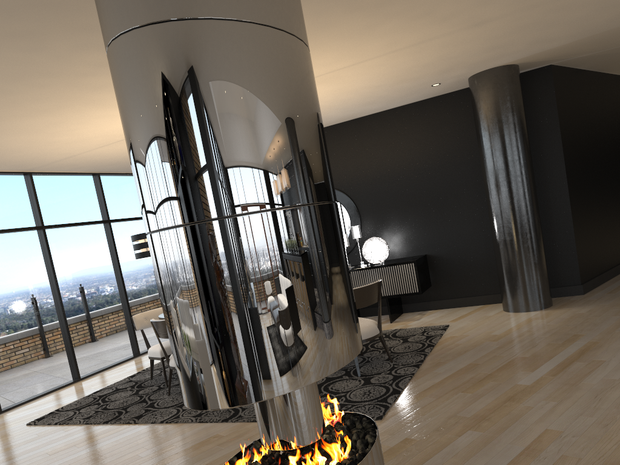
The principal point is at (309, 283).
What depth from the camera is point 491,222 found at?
6.22 m

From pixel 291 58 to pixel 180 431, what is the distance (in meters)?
3.28

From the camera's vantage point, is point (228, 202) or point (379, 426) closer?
point (228, 202)

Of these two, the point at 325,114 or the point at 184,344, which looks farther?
the point at 325,114

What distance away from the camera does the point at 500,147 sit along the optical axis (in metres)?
5.92

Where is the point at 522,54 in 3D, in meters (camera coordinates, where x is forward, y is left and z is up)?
(5.49, -2.18, 2.35)

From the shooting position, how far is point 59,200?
23.3ft

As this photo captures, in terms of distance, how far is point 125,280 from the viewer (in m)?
7.96

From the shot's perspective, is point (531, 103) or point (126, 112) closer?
point (126, 112)

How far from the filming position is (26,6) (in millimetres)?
2647

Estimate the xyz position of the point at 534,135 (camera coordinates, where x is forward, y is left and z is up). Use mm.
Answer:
(6384, -2679, 1765)

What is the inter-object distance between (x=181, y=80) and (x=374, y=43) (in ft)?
10.1

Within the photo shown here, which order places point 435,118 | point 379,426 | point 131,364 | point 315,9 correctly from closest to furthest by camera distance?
point 315,9
point 379,426
point 435,118
point 131,364

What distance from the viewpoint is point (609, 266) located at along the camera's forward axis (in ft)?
23.3

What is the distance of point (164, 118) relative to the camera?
5.25 feet

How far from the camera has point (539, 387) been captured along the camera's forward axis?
3786mm

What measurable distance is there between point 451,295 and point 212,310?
5.88 meters

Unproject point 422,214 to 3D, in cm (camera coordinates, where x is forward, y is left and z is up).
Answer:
(709, -150, 92)

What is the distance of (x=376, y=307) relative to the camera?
24.9 ft

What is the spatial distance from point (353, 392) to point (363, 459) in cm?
242

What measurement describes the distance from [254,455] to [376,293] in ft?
9.63

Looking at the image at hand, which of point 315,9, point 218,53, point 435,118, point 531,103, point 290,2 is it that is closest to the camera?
point 218,53

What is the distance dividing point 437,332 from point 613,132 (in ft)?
13.7
